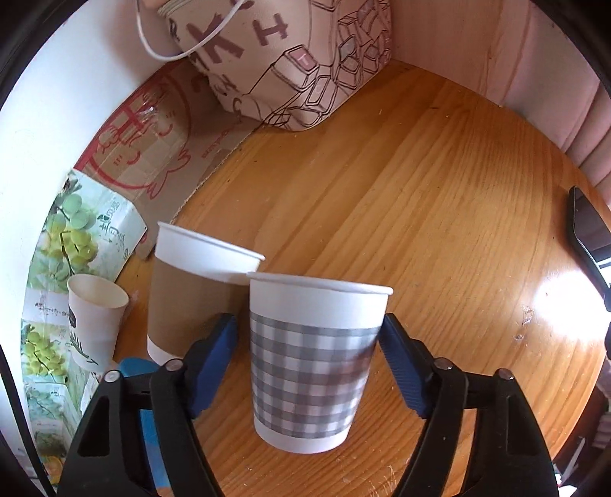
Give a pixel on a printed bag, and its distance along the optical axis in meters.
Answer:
[290,57], 0.120 meters

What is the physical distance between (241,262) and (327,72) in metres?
0.168

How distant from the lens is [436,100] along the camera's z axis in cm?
17.7

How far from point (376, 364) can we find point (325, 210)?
0.362ft

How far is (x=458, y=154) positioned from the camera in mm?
156

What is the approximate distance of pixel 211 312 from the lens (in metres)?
0.111

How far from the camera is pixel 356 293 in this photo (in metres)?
0.084

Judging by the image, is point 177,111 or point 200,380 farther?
point 177,111

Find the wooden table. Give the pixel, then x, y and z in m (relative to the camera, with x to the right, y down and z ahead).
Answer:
[401,213], at (0.067, -0.029, 0.153)

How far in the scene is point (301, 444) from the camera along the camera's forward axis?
0.081 meters

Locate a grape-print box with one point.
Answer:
[76,244]

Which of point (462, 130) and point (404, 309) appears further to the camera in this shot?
point (462, 130)

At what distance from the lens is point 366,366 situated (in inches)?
3.63

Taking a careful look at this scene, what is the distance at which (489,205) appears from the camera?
0.139 m

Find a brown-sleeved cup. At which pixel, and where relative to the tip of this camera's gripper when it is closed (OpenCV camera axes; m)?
(190, 298), offset (-0.058, -0.013, -0.024)

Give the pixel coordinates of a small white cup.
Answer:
(95, 321)

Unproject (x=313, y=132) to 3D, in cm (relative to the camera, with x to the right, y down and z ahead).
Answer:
(0.6, -11.1, 19.2)

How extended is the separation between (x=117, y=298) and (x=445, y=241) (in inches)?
11.36

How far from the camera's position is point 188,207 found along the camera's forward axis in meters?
0.198

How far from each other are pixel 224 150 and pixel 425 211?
0.189 metres

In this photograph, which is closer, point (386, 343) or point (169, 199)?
point (386, 343)

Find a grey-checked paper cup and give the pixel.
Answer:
[313, 367]

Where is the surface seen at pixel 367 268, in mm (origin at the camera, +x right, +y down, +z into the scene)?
(39, 8, 148)
